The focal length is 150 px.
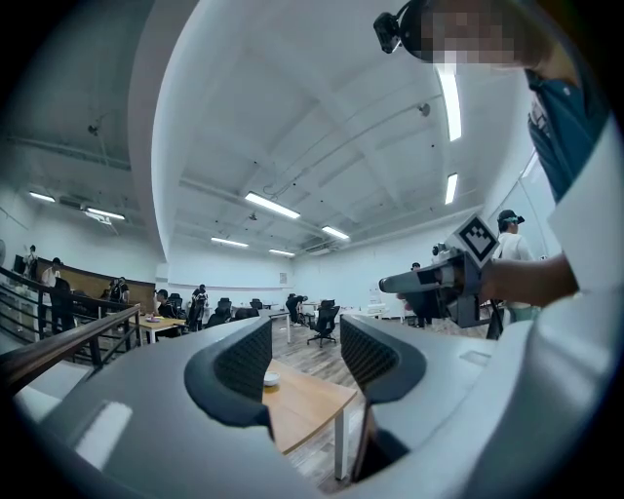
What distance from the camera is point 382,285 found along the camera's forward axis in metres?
0.203

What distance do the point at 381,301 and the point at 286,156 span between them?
5.252m

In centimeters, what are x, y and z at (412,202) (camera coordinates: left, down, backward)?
(-356.6, -155.7, -433.3)

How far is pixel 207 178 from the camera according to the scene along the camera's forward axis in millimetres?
2775

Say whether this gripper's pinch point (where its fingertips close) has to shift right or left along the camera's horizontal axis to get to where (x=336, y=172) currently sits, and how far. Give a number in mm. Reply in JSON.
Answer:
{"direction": "right", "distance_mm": 650}

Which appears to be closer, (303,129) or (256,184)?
(303,129)

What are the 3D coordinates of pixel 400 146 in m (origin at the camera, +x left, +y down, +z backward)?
(-1.974, -2.190, -2.520)

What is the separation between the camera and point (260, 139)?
2247 millimetres

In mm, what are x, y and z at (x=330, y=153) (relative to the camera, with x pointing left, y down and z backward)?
(-301, -1358, -1902)

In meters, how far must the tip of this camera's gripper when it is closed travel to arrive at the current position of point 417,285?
0.157

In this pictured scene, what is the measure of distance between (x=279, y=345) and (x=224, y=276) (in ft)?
12.563

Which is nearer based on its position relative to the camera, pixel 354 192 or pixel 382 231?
pixel 354 192

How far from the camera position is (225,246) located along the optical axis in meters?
5.769

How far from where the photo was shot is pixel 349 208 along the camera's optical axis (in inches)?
185.28

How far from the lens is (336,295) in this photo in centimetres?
587.5

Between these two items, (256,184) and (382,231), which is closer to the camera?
(256,184)

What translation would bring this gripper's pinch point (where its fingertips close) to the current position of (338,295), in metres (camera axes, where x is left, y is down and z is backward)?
(-1.210, 1.942, -5.704)

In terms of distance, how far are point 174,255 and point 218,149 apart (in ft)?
14.105

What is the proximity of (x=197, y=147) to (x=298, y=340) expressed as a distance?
4.889 m

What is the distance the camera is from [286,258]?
7559 millimetres

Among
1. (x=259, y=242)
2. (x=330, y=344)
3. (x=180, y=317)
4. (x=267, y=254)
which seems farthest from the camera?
(x=267, y=254)

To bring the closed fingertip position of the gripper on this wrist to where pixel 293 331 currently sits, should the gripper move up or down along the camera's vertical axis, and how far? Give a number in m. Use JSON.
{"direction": "down", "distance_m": 2.677}

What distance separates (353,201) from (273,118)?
321.6 cm

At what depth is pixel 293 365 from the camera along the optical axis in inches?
82.11

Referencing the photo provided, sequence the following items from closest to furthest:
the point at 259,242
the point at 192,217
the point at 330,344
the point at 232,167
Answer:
the point at 232,167, the point at 330,344, the point at 192,217, the point at 259,242

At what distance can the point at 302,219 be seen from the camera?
16.755ft

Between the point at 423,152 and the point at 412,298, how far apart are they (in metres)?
4.139
